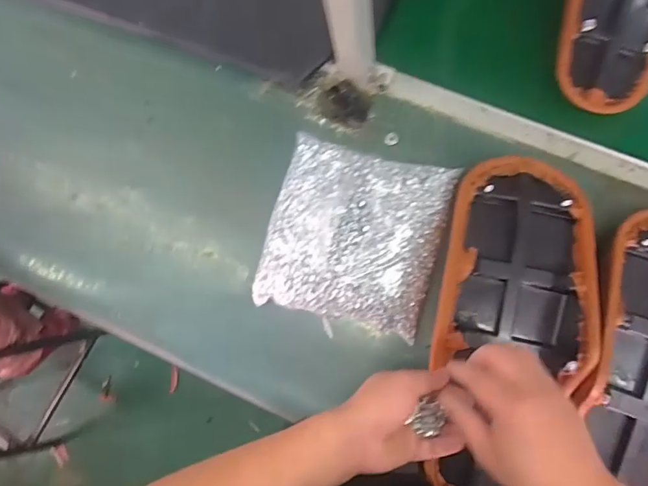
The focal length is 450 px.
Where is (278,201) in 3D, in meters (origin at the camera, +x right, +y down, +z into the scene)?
(-0.064, -0.060, 0.665)

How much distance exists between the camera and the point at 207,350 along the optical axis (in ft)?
2.289

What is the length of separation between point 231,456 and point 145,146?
545 millimetres

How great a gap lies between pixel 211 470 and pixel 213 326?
0.362m

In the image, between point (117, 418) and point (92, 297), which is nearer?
point (92, 297)

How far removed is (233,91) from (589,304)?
59.8 cm

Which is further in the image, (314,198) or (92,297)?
(92,297)

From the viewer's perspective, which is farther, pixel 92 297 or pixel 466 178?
pixel 92 297

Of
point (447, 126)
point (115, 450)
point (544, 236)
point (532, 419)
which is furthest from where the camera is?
point (115, 450)

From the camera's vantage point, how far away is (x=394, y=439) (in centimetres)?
44.3

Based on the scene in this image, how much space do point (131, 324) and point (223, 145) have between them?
30.8cm

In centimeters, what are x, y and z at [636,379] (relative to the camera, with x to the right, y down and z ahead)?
(38.7, 16.9, 53.8)

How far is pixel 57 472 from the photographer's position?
150.8 centimetres

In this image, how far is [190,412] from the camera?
145.3 centimetres

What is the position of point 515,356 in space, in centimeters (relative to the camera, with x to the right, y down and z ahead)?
(16.9, 10.0, 39.0)

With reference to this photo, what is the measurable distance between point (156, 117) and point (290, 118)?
22.3cm

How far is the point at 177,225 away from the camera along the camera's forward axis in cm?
72.7

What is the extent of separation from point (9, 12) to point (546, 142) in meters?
0.904

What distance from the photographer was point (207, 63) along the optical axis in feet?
2.489

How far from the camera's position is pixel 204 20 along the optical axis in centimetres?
77.5

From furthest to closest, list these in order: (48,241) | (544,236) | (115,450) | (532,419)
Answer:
(115,450) → (48,241) → (544,236) → (532,419)

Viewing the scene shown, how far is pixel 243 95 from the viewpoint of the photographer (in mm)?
735

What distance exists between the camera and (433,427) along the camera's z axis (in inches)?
17.83
